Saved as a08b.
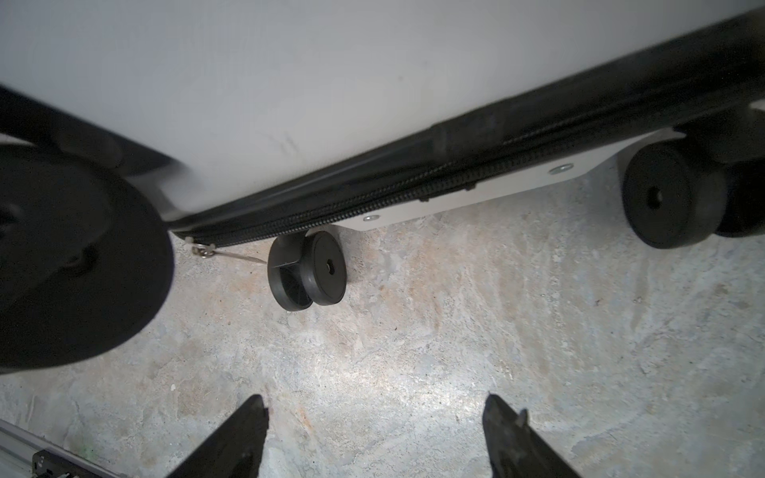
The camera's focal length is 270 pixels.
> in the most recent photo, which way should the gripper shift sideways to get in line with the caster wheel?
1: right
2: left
1
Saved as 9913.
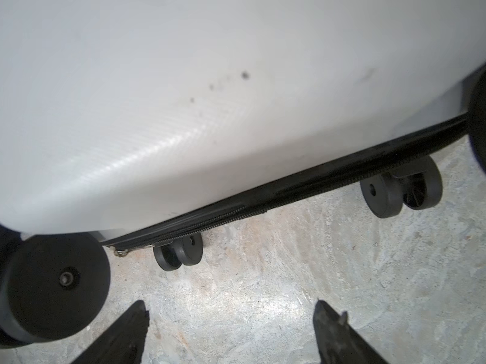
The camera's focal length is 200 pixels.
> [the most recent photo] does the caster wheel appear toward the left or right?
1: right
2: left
2
